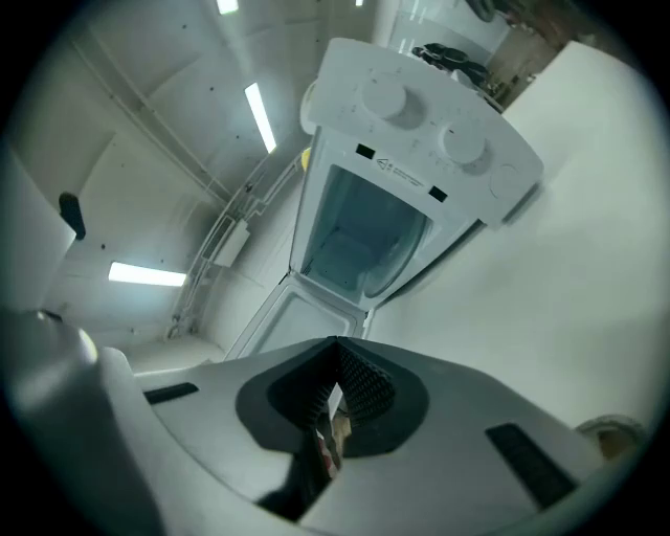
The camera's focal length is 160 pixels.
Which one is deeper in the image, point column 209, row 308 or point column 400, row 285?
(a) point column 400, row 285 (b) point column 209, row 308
b
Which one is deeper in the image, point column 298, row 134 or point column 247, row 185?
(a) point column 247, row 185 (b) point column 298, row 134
b
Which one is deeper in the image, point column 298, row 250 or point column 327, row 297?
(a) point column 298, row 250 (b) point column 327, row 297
b
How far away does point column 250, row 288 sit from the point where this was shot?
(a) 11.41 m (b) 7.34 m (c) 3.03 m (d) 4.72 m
c
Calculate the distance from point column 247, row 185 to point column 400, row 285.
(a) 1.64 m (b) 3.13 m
b
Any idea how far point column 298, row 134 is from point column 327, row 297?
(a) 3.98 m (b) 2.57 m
a
